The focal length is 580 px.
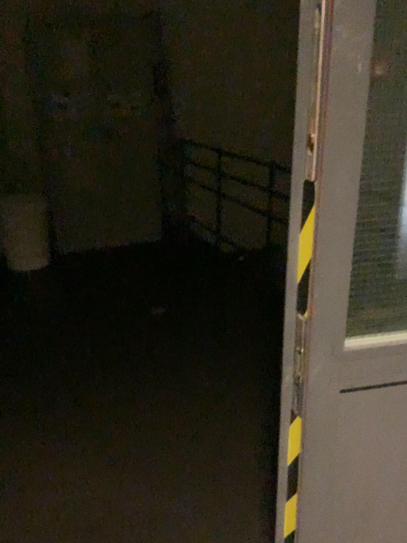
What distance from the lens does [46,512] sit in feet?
6.83

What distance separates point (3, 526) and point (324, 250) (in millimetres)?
1699

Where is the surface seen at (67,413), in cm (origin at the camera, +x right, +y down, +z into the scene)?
(-65, 68, 272)

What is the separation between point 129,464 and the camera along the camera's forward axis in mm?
2351

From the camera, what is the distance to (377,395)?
1.07m

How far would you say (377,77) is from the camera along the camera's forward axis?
2.93 feet

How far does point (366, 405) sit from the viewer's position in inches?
42.1

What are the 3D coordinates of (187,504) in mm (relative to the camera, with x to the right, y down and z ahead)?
(-58, 869, 2124)

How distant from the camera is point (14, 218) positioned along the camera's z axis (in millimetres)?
4644

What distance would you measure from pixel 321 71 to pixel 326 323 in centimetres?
40

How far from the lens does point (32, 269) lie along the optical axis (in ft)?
15.5

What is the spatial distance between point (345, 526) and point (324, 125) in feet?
2.58

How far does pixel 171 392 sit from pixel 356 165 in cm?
217

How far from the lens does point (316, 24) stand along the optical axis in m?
0.83

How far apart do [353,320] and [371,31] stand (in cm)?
47

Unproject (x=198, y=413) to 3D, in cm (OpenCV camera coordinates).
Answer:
(-2, 67, 270)

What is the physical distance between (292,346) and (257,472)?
1.48m

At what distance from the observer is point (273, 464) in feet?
3.71
